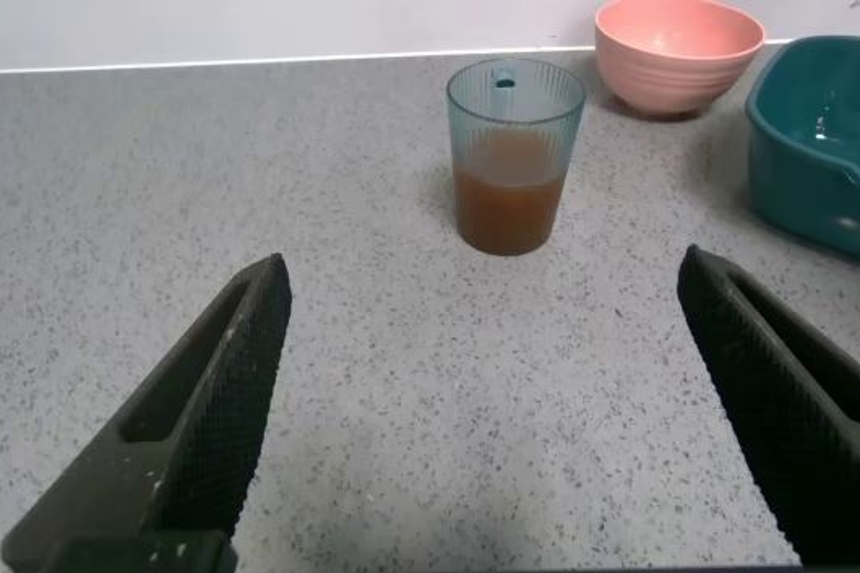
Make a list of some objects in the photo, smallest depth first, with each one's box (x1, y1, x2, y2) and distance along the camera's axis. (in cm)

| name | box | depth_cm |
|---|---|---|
| glass cup | [446, 58, 586, 256] | 29.5 |
| pink bowl | [596, 0, 766, 115] | 43.4 |

